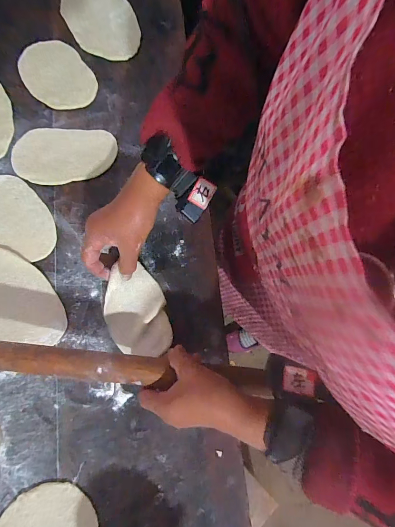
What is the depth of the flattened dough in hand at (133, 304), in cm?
40.6
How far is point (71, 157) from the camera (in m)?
0.449
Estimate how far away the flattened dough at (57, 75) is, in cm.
47.1
